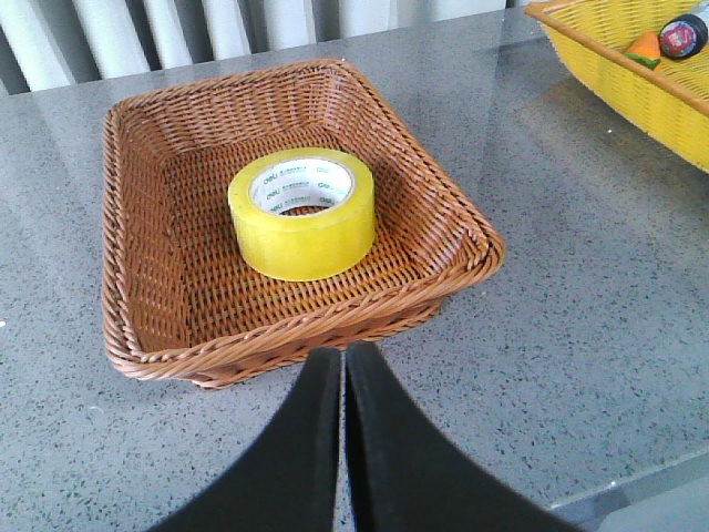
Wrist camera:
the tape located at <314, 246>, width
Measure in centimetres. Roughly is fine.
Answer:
Somewhere near 10cm.
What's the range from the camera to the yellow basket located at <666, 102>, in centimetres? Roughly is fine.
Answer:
Around 48cm.
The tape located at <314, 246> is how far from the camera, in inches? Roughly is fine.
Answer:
I'd say 15in.
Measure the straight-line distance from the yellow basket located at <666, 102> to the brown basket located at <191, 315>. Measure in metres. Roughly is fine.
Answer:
approx 0.44m
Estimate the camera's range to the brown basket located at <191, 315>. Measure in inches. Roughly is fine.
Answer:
That's 15in.
